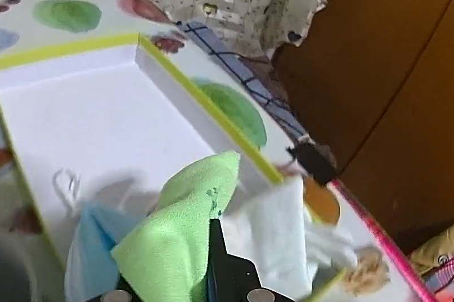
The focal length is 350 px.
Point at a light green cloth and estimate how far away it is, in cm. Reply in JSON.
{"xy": [162, 257], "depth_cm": 8.9}
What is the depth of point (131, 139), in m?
0.276
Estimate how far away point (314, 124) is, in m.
1.030
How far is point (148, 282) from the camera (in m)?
0.084
